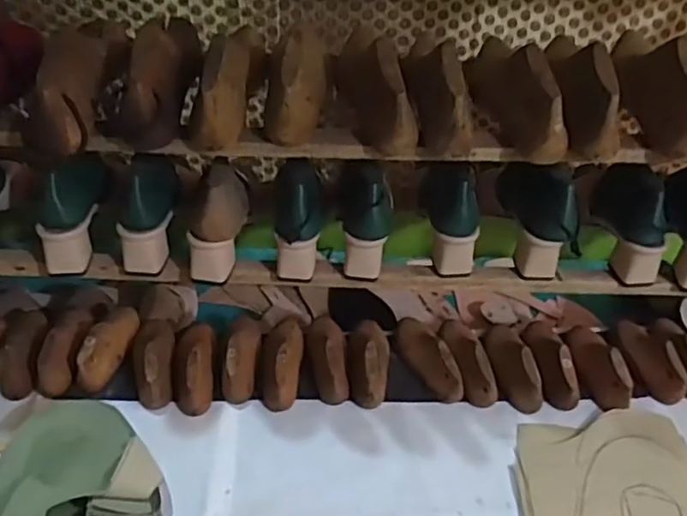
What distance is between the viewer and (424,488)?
2.332 feet

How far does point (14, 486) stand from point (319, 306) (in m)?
0.56

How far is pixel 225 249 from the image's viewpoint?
2.551 ft

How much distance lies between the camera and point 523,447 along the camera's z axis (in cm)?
76.0

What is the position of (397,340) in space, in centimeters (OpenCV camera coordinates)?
(7.1, 11.0, 85.8)

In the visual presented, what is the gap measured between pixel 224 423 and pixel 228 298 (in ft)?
1.21

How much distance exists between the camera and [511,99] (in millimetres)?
700

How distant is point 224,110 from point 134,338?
1.135ft

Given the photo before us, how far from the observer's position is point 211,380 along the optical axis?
2.601ft

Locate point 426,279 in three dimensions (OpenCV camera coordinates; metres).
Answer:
(0.108, 0.028, 0.838)

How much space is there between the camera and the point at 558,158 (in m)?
0.65

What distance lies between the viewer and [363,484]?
0.71 m

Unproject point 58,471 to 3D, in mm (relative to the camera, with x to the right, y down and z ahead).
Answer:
(-293, 220, 662)

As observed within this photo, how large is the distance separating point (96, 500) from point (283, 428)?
0.22 metres

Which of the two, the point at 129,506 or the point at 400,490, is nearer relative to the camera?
the point at 129,506

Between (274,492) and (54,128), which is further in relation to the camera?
(274,492)

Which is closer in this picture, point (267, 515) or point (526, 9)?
point (267, 515)

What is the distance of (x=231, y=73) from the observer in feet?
2.24

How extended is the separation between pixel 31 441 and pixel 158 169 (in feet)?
1.10

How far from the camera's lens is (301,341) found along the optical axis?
0.84 m

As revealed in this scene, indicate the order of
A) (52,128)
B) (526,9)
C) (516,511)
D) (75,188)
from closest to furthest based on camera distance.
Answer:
(52,128)
(516,511)
(75,188)
(526,9)

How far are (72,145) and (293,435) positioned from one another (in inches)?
15.81

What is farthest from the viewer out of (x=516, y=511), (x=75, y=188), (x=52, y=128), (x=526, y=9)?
(x=526, y=9)
